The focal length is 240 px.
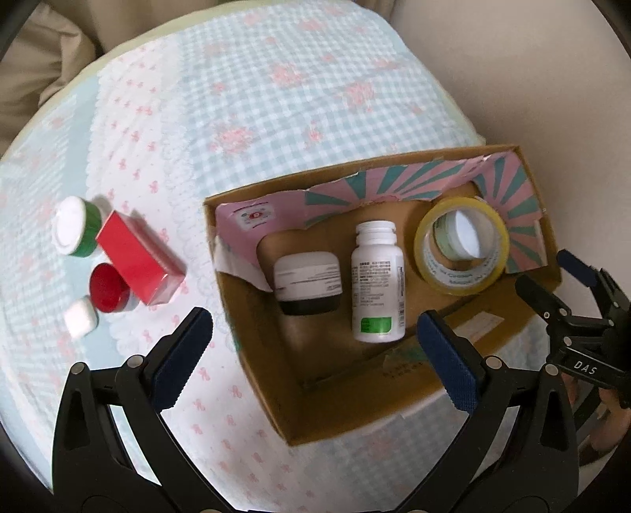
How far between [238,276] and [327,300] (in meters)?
0.072

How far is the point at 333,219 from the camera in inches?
9.60

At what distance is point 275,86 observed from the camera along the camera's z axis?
27.4cm

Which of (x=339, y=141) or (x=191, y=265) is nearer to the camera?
(x=191, y=265)

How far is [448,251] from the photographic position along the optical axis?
0.767 ft

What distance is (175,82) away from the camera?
0.262m

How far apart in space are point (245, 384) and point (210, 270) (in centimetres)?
12.3

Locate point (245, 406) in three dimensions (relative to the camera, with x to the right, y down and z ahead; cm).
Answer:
(-7.3, 17.0, 20.6)

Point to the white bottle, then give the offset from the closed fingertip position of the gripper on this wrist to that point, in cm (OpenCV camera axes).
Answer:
(377,282), offset (5.3, -0.3, 6.7)

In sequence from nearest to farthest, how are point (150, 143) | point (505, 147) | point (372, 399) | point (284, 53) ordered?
point (372, 399) < point (505, 147) < point (150, 143) < point (284, 53)

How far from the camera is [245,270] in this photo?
17.6 centimetres

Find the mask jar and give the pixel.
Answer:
(308, 282)

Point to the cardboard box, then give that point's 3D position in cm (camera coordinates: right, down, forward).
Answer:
(335, 395), at (1.8, 12.6, 17.3)

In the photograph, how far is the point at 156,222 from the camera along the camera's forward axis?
0.230 meters

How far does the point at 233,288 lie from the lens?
0.150 m

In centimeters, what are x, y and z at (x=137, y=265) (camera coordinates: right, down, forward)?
(-16.8, 2.0, 18.5)

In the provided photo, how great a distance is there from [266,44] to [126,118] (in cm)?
25.1

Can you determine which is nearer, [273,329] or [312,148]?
[273,329]

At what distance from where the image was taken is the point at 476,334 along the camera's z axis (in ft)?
0.547

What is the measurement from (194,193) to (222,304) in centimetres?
16.2
